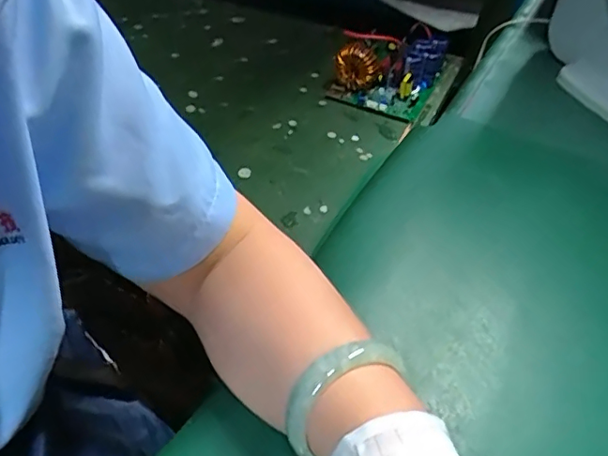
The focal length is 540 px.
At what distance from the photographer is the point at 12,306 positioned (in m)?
0.270

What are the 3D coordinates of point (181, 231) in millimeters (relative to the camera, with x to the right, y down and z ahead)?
(-70, 2, 306)

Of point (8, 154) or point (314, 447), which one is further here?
point (314, 447)

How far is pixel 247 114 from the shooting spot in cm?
75.4

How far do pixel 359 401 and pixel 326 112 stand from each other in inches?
21.07

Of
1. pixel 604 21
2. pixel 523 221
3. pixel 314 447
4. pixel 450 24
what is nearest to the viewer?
pixel 314 447

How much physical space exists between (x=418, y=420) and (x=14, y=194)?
0.202 m

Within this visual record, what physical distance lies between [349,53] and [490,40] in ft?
0.587

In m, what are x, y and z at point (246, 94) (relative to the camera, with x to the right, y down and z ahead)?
(-0.084, -0.194, 0.780)

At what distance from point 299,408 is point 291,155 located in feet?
1.484

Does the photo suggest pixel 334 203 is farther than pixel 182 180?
Yes

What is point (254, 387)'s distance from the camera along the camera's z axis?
29.1 cm

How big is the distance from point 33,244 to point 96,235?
4.1 cm

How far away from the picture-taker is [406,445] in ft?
0.739

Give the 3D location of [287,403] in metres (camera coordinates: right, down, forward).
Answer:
(-0.008, 0.086, 0.263)

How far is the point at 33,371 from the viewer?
29.3 cm

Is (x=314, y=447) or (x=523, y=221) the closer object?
(x=314, y=447)

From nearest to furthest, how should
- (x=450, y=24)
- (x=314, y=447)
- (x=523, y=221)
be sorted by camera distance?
(x=314, y=447), (x=523, y=221), (x=450, y=24)

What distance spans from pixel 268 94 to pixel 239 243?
1.637ft

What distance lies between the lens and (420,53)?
0.737 m

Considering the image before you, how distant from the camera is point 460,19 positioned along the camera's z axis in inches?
29.85

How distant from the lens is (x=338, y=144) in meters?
0.690

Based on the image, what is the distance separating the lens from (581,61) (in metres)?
0.583
